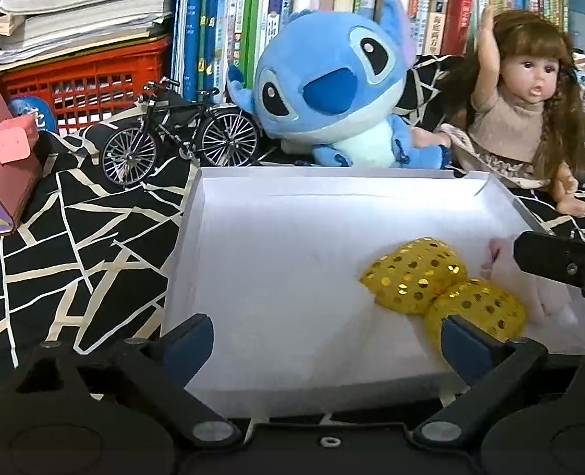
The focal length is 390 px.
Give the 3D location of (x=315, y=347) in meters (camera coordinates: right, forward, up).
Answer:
(0.013, 0.237, -0.069)

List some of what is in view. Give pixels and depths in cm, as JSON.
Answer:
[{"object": "gold sequined bow", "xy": [442, 285], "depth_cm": 24.4}, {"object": "white box", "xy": [239, 209], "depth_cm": 35.0}]

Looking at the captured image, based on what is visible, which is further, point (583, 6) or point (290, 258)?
point (583, 6)

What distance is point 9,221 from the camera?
305mm

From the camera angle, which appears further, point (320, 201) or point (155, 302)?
point (320, 201)

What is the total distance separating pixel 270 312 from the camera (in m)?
0.26

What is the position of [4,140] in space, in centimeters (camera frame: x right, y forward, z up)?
(-28.0, 29.2, 8.9)

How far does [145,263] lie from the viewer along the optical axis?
0.29 m

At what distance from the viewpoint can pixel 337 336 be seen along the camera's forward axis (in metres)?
0.24

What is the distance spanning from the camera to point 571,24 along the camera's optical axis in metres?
0.45

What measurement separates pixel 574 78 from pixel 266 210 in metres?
0.39

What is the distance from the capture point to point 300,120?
1.103ft

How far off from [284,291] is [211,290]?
0.05 meters

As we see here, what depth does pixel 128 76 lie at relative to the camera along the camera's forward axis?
0.37m

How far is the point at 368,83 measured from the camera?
0.32m

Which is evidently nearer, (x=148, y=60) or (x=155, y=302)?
(x=155, y=302)

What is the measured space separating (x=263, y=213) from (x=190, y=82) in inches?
7.42

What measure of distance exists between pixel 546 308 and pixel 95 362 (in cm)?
28.0
